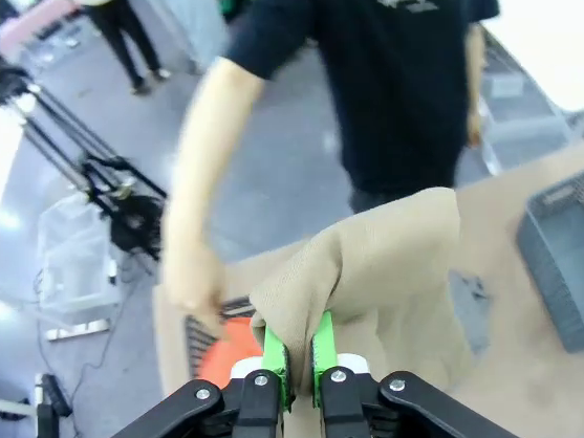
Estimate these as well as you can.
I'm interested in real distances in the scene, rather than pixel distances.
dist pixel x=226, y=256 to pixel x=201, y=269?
Approximately 4.5 ft.

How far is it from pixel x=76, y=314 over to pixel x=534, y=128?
Approximately 8.9 ft.

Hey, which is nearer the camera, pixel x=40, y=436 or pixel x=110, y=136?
Pixel x=40, y=436.

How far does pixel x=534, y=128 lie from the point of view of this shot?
Approximately 5.4 ft.

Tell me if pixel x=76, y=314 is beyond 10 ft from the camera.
No.

